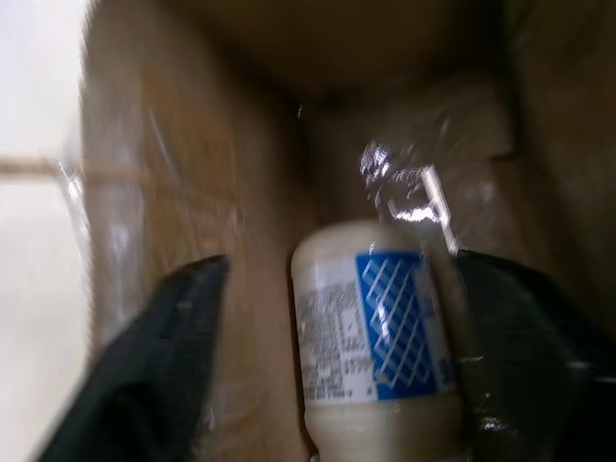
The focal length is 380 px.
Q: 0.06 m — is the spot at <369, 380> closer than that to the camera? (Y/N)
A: N
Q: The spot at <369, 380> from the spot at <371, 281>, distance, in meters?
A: around 0.031 m
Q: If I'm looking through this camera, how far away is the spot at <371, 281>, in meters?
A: around 0.127 m
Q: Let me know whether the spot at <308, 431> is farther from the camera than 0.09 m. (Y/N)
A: Y
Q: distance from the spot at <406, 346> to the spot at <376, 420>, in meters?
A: around 0.024 m
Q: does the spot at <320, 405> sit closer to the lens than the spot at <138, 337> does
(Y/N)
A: N
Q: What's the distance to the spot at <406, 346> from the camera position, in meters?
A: around 0.122 m
